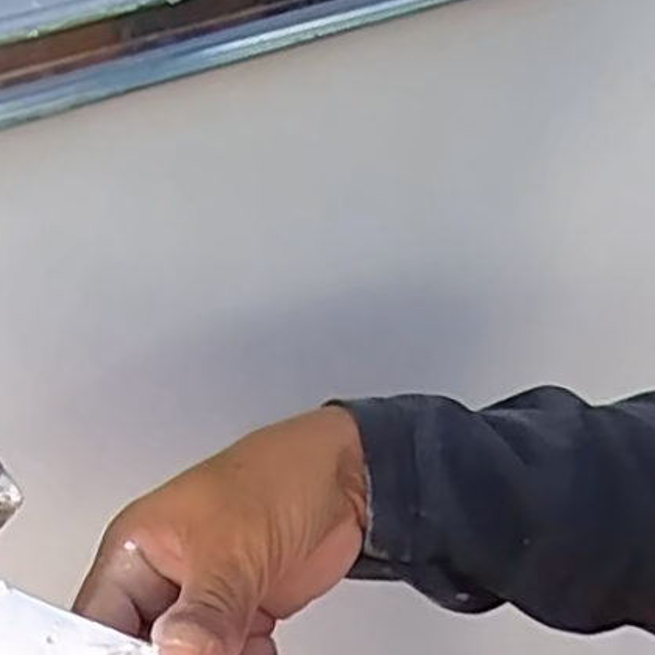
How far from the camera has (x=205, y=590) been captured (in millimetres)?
292

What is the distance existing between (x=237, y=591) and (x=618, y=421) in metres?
0.192

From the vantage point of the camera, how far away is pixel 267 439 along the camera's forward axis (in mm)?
334

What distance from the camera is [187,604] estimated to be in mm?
289

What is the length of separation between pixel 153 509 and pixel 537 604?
0.178 meters

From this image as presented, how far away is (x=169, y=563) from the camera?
0.316m

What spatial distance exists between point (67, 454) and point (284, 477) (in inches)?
11.55

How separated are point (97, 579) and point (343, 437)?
102 mm

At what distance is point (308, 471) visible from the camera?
1.080 feet

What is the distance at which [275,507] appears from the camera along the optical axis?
12.37 inches

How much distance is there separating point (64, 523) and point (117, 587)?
298 millimetres

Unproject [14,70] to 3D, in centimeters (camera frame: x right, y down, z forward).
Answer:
(-15.0, -12.3, 42.0)

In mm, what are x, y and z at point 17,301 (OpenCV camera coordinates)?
(-172, -14, 494)

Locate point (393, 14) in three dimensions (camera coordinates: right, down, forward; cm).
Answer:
(3.7, -17.5, 50.1)

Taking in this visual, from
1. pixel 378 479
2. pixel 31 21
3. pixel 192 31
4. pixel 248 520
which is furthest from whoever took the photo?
pixel 192 31

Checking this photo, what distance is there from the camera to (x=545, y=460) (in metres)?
0.376

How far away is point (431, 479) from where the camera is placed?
0.363 metres

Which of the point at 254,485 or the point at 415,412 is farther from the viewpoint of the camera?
the point at 415,412

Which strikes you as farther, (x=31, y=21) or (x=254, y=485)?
(x=31, y=21)

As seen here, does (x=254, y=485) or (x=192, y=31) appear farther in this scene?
(x=192, y=31)

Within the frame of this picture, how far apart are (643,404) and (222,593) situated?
0.225 meters

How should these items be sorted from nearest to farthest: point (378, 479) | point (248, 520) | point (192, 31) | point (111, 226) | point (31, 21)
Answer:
point (248, 520)
point (378, 479)
point (31, 21)
point (192, 31)
point (111, 226)

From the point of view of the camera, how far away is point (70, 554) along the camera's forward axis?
598 mm
